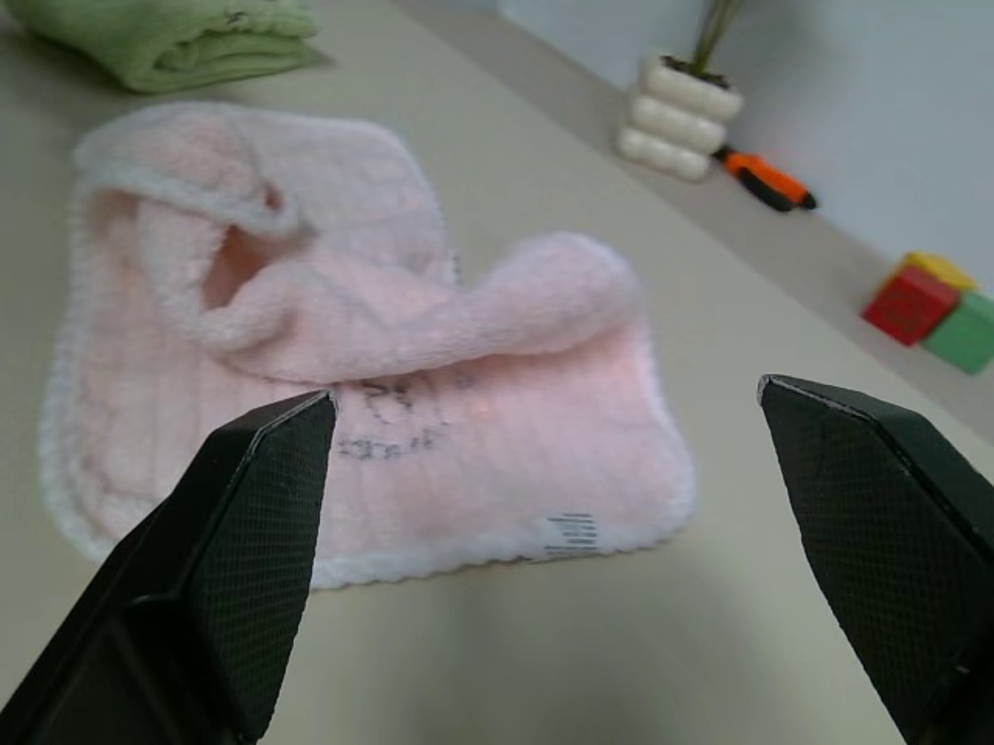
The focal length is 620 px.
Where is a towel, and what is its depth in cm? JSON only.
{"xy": [356, 390], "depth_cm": 22.7}
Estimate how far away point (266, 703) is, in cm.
6.9
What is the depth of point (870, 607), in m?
0.073
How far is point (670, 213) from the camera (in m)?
0.478
